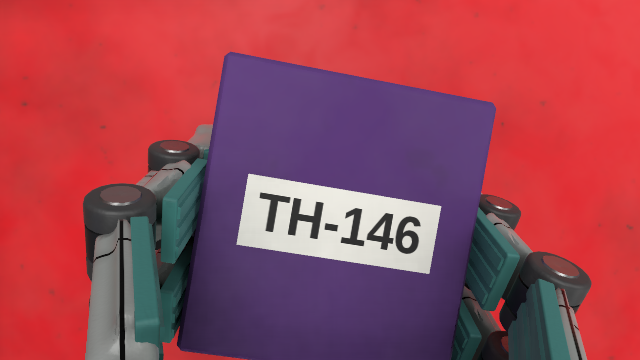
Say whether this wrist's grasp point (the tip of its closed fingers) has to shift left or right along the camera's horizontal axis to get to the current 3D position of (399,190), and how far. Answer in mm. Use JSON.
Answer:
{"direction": "right", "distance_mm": 20}

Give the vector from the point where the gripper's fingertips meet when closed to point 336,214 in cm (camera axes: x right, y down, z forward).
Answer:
(0.2, -0.5, -3.7)

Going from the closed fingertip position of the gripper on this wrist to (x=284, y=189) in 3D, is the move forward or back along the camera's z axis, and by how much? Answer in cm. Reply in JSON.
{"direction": "back", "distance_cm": 3.9}

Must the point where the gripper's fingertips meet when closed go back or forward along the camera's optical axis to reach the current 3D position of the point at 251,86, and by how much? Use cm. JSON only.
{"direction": "back", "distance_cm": 4.0}

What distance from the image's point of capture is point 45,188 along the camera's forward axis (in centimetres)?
21.0

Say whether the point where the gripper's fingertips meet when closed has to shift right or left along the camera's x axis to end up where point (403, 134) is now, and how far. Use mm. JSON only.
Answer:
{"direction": "right", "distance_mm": 21}

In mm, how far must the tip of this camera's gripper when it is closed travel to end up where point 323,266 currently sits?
38

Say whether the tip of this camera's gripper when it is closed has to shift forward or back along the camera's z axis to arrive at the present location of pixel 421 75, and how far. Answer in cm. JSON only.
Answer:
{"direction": "forward", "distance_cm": 7.6}

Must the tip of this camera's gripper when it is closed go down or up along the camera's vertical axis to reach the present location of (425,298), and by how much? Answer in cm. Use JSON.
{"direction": "down", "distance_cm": 2.0}

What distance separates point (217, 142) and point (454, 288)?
8.0cm

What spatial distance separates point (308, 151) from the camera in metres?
0.110

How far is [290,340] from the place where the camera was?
11.1cm

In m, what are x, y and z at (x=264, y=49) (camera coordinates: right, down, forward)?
(-0.031, -0.072, 0.217)

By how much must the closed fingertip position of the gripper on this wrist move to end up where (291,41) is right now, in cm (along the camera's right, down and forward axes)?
(-1.8, -9.1, 7.0)

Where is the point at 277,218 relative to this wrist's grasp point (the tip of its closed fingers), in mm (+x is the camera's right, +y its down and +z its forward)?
(-14, -4, -39)

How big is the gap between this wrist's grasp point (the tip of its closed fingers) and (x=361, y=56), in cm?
11.3

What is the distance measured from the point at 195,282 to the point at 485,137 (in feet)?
0.303

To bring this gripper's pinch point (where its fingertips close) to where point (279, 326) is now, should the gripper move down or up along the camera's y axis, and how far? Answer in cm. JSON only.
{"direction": "down", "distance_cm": 2.7}

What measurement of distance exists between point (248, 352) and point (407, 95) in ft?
0.281

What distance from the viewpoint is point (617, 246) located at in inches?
9.29
